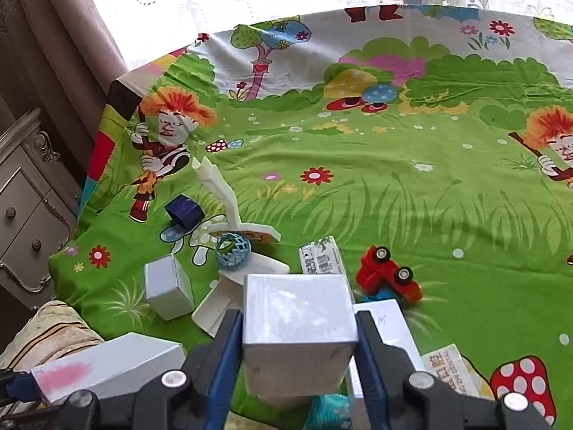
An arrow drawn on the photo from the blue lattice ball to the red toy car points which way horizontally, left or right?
Right
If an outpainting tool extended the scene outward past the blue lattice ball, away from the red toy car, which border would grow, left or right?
Left
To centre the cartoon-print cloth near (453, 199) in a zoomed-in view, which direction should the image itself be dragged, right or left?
Left
